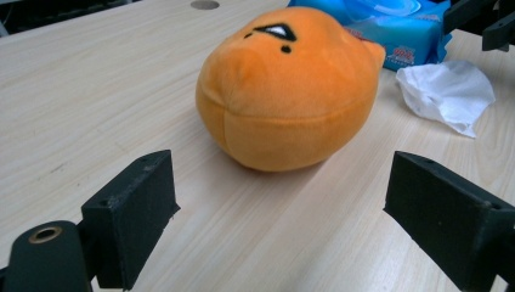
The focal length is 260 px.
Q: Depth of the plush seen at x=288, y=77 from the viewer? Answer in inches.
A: Its depth is about 5.6in.
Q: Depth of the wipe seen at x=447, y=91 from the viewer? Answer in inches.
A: Its depth is about 11.5in.
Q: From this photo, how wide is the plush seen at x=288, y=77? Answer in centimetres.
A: About 10.4cm.
